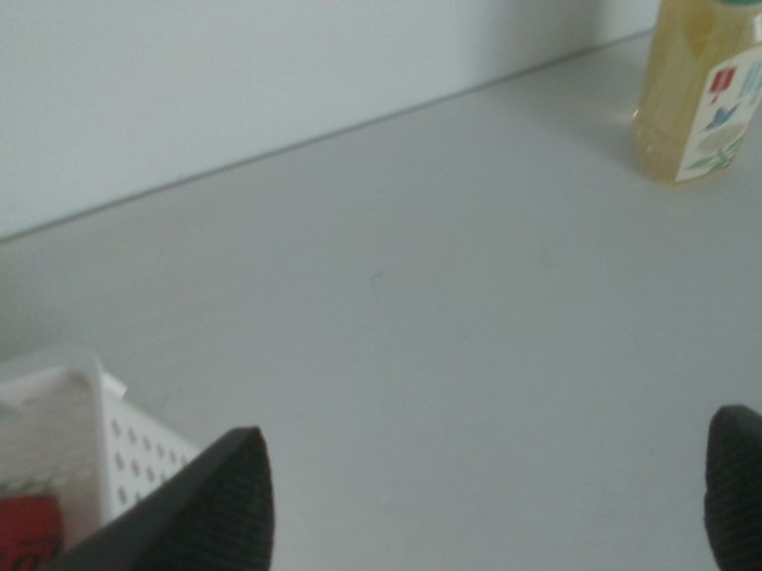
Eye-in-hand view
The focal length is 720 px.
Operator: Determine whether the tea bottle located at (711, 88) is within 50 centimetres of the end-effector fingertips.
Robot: yep
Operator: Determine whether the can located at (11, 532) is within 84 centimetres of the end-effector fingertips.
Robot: yep
